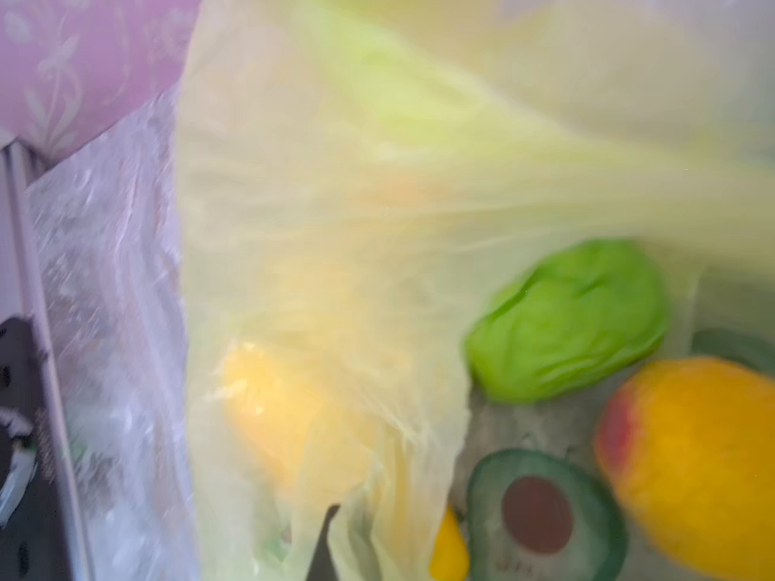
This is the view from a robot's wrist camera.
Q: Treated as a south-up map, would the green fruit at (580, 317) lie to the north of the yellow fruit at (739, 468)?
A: no
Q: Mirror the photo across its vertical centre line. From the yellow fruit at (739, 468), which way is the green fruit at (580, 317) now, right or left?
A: right
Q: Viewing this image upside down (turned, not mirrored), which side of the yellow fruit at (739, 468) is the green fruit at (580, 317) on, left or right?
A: right
